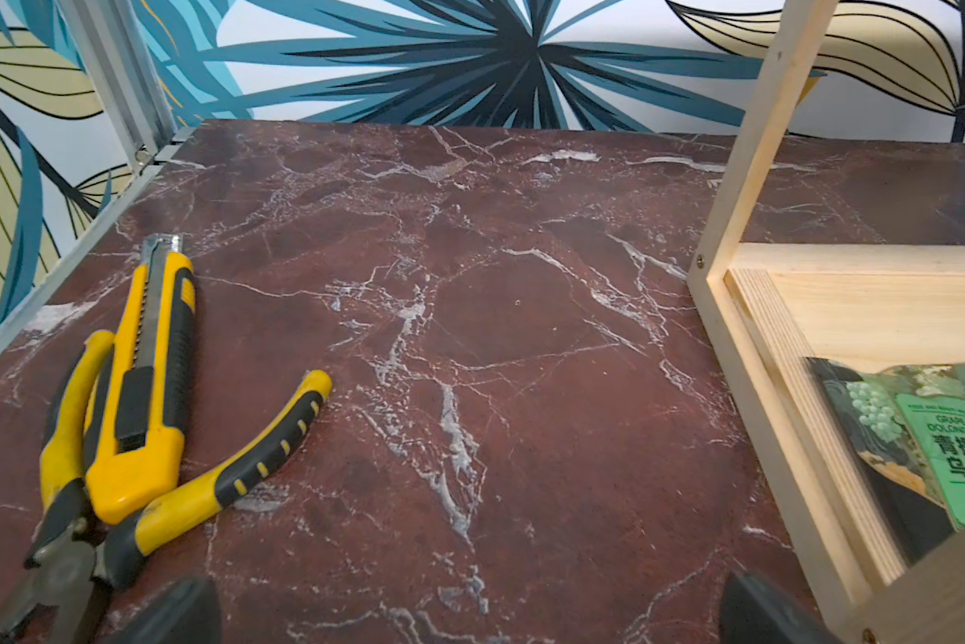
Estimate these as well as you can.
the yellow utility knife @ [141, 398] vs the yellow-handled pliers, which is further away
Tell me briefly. The more distant is the yellow utility knife.
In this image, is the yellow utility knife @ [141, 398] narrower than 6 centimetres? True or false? true
